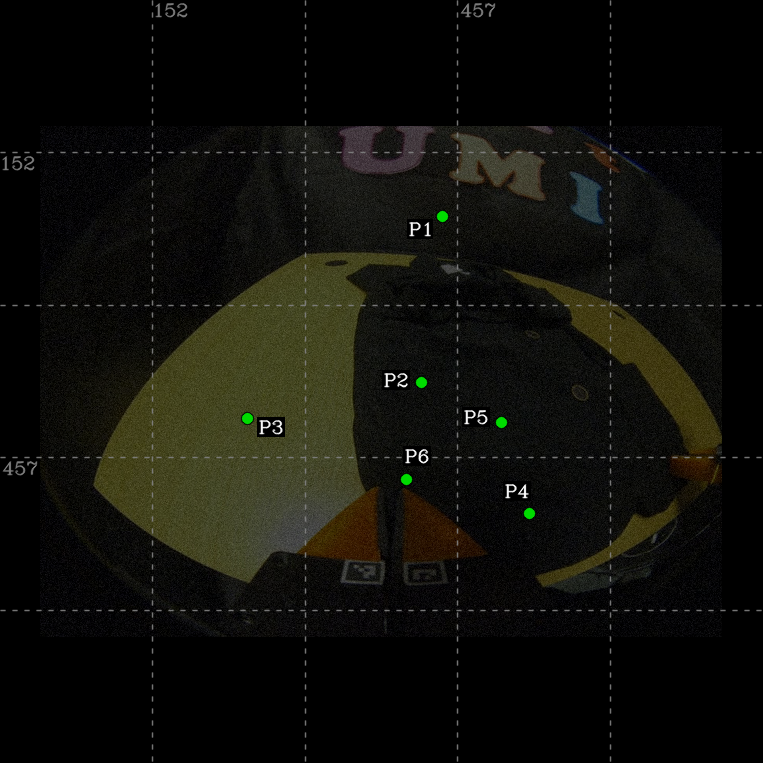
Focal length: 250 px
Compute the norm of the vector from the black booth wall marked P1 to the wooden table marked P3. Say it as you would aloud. eight hundred thirty-seven millimetres
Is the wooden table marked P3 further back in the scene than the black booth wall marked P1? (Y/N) N
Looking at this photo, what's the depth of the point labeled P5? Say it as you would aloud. one hundred sixty-nine millimetres
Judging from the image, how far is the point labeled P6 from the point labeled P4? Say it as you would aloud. eighty-four millimetres
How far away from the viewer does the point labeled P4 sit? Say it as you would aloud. one hundred twelve millimetres
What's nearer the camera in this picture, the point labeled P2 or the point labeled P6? the point labeled P6
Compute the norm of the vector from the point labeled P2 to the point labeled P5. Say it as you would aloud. seventy-four millimetres
